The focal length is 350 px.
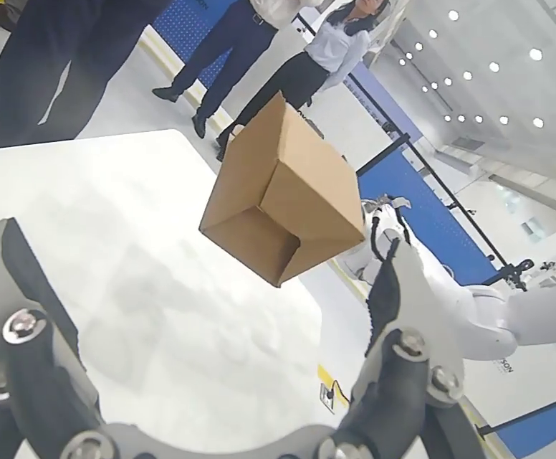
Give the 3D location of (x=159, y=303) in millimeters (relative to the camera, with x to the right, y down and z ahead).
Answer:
(-156, 98, 438)

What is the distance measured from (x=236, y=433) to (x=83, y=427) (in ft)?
1.393

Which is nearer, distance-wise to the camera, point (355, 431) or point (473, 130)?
point (355, 431)

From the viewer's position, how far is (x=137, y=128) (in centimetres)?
197.8

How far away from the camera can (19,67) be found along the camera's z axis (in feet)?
2.564

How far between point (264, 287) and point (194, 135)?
2149mm

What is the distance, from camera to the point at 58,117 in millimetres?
1003

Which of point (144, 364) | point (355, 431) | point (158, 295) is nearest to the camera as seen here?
point (355, 431)

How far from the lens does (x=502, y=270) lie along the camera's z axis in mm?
3123

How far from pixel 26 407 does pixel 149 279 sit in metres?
0.412

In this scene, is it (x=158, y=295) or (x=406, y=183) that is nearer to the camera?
(x=158, y=295)

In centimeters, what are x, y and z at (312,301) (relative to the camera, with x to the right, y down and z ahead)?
(8.3, 17.9, 87.7)

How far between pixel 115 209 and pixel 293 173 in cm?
36.7

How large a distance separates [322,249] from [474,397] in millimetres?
4175

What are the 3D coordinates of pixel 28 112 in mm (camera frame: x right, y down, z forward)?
(-709, -336, 868)

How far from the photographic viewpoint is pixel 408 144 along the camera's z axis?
2982 mm

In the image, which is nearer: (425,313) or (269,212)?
(425,313)

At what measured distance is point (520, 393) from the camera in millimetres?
3437

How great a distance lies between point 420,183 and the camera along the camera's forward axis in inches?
120.05

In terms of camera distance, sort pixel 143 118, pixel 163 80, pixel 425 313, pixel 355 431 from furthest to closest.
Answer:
pixel 163 80
pixel 143 118
pixel 425 313
pixel 355 431

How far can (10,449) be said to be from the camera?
6.4cm

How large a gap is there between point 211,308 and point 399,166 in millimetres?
2810

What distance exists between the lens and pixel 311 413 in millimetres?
588
